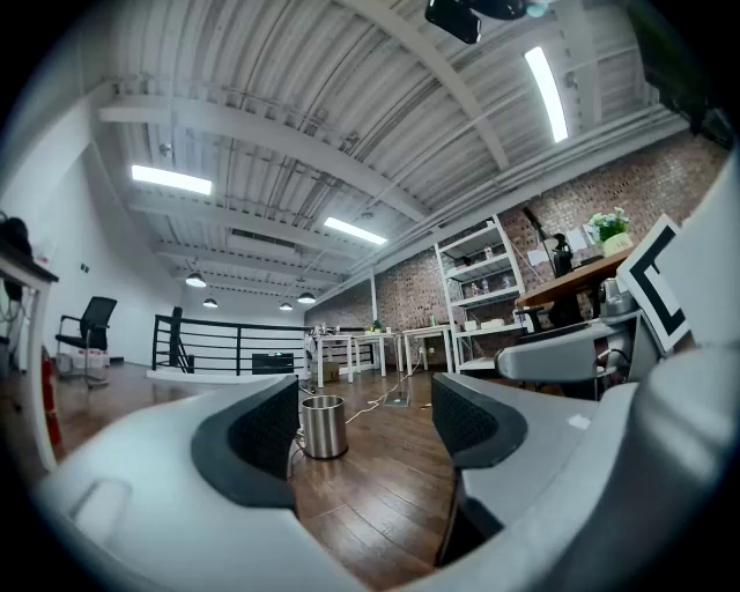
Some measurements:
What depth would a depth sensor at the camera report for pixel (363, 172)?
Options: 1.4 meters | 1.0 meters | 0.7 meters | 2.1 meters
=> 2.1 meters
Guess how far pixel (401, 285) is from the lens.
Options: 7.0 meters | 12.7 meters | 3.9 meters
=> 3.9 meters
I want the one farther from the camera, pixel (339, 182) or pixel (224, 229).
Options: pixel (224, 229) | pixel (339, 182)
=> pixel (224, 229)
